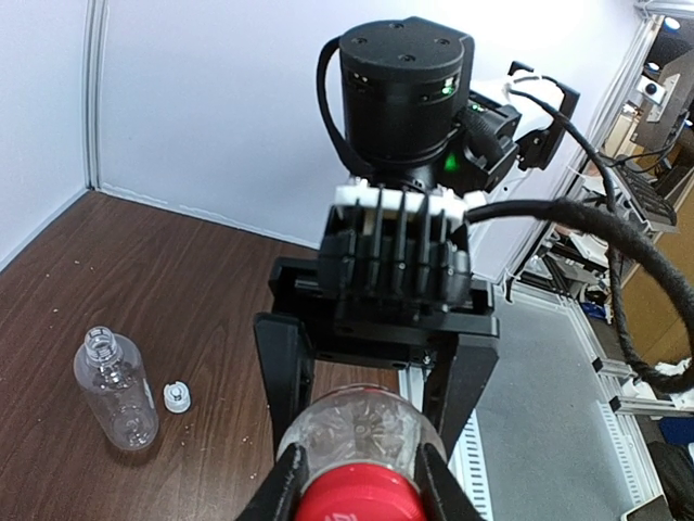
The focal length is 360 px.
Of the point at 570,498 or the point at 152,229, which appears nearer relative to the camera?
the point at 570,498

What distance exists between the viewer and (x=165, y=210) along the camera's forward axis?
685 millimetres

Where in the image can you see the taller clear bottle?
(114, 389)

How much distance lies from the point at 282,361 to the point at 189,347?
1.278ft

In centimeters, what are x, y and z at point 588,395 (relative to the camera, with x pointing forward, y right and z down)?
(62.9, 48.4, 26.1)

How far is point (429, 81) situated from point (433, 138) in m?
0.031

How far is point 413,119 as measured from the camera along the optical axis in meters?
0.149

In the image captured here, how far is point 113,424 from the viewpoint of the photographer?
286 mm

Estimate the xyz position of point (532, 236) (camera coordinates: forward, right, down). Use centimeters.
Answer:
(75.5, 39.6, -7.7)

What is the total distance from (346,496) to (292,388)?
0.270 feet

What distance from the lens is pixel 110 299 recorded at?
0.476m

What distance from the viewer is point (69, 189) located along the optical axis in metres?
0.623

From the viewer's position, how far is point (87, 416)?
335 mm

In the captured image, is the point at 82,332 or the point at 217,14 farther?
the point at 217,14

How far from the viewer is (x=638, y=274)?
7.764 feet

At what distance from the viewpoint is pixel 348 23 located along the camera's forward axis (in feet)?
1.741

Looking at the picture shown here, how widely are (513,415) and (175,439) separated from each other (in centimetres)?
51.3

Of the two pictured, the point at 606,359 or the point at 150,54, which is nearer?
the point at 150,54
